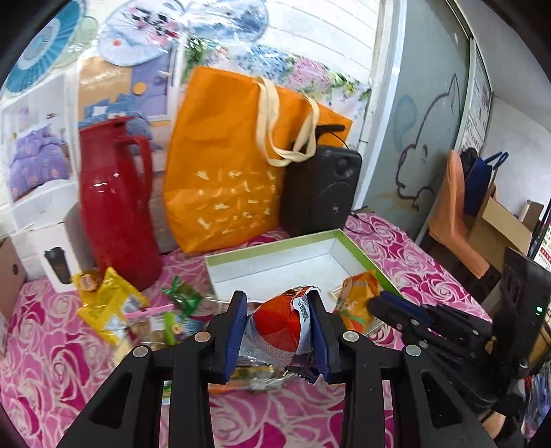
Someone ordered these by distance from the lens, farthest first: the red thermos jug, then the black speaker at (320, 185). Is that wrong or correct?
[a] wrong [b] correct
a
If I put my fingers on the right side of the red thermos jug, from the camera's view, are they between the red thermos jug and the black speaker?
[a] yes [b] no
a
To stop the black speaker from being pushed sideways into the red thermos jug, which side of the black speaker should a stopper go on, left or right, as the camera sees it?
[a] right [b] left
b
